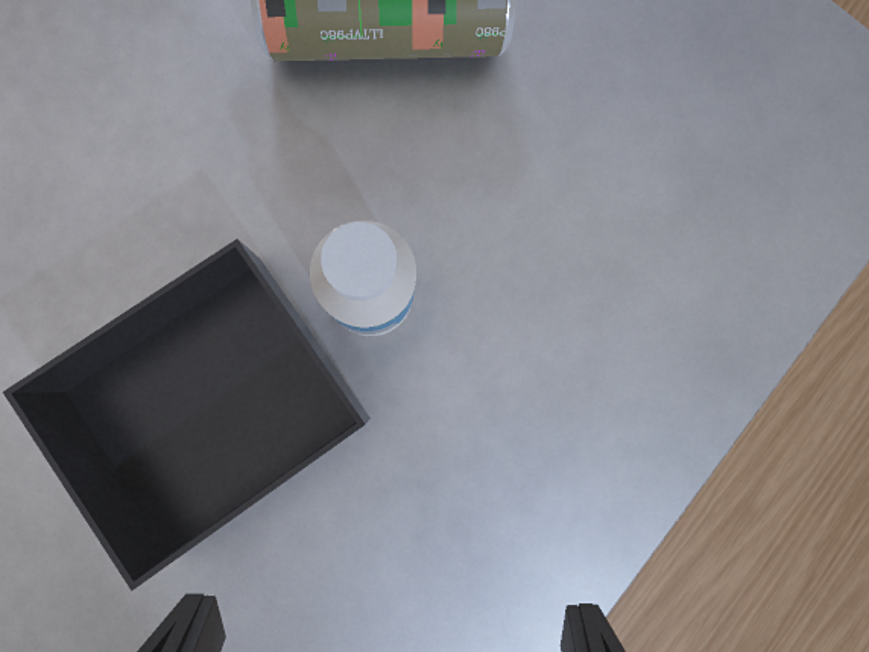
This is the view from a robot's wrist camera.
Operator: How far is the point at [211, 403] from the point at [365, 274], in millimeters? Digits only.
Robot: 138
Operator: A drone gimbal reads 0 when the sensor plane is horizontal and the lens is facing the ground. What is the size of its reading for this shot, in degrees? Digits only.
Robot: 6
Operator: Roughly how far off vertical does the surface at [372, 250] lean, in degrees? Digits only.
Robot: 90
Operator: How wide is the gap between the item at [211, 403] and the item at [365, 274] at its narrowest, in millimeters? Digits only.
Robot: 15
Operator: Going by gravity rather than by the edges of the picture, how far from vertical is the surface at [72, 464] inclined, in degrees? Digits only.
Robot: 0
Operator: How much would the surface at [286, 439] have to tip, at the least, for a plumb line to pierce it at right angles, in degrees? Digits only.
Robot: 0
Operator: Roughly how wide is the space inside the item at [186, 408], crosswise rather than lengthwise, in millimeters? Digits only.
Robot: 101
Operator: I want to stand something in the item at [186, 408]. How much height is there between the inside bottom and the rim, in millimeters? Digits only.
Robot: 45
